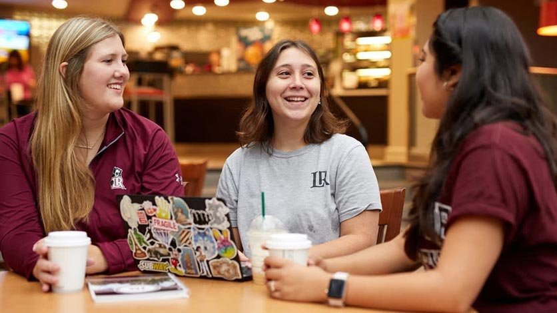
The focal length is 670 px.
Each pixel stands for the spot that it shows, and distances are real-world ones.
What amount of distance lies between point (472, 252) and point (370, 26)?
12.6m

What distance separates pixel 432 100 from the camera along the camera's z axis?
1.48 m

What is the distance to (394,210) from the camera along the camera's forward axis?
219 cm

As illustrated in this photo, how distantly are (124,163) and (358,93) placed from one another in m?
9.87

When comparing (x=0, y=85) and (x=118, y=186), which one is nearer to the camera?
(x=118, y=186)

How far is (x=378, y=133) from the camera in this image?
11.3m

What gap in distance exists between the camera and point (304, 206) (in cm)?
205

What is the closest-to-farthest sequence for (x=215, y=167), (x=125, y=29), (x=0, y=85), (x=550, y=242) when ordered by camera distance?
(x=550, y=242) < (x=215, y=167) < (x=0, y=85) < (x=125, y=29)

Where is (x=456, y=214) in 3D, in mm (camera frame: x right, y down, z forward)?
(328, 106, 1243)

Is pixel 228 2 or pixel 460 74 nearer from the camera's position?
pixel 460 74

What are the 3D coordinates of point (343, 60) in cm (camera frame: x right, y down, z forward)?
(116, -171, 1209)

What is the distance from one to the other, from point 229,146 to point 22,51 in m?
4.27

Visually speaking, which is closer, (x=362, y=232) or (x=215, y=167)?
(x=362, y=232)

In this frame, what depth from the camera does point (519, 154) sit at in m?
1.25

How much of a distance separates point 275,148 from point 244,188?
164mm

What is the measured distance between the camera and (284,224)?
6.77 ft

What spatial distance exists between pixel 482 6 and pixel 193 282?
0.89 meters

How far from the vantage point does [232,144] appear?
12281mm

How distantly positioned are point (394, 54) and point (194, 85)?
472 cm

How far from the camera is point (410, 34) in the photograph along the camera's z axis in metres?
9.45

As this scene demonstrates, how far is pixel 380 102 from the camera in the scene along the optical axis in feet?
37.2

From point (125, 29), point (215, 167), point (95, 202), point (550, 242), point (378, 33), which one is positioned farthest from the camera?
point (125, 29)

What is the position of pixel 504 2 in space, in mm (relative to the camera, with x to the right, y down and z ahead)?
(2889, -1976, 8641)
